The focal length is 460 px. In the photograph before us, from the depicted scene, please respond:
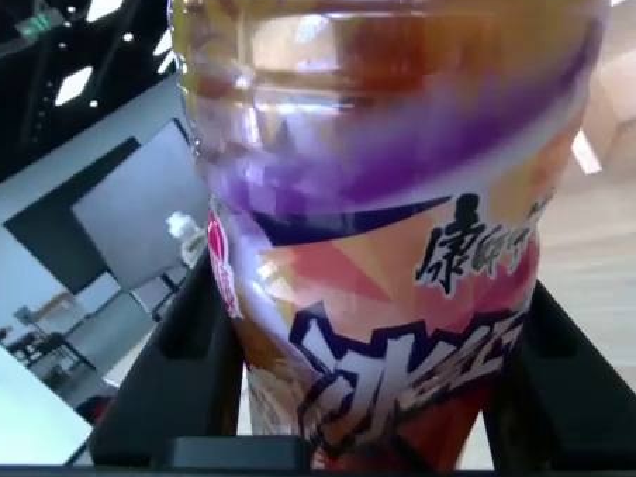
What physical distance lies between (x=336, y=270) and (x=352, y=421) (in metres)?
0.03

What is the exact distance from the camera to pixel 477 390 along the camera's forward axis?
8.3cm

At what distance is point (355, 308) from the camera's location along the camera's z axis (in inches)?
2.71

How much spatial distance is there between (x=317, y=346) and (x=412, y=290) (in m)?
0.02

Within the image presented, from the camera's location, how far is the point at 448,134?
57 mm

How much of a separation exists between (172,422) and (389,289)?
3.8cm

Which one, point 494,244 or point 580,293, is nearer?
point 494,244

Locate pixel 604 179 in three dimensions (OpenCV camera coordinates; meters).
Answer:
(0.299, -0.062, 0.479)

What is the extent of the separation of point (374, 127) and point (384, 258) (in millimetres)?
19

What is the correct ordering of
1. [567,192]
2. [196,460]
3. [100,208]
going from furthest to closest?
1. [100,208]
2. [567,192]
3. [196,460]

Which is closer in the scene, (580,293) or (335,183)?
(335,183)

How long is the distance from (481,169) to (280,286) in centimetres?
3.3

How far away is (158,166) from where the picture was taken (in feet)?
3.53

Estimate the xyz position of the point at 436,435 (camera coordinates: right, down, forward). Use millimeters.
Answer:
(22, 36, 84)

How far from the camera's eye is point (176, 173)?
1053 mm

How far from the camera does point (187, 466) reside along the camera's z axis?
0.06 metres

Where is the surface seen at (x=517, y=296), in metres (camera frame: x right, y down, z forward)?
(0.033, 0.009, 0.075)

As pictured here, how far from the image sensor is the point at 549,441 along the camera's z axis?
0.07 metres

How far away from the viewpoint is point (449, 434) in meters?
0.09

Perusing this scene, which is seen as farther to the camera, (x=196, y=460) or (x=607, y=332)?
(x=607, y=332)

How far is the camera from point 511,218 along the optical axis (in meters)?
0.07

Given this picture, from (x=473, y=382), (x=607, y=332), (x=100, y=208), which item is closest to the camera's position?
(x=473, y=382)
